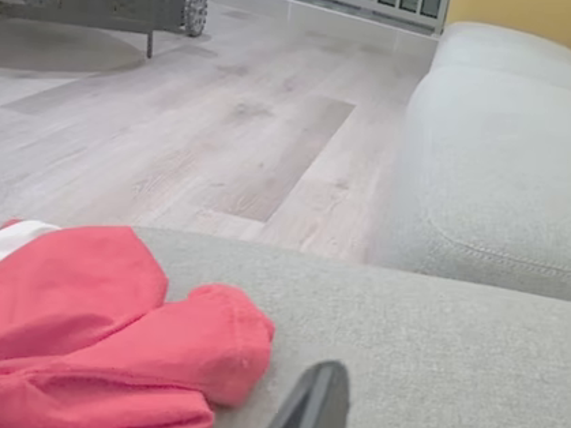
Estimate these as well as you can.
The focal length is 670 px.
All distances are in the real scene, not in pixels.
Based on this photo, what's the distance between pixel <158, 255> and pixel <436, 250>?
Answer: 0.29 m
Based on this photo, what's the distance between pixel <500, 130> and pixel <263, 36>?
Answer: 2.20 m
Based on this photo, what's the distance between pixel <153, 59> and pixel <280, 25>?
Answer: 1.12 m
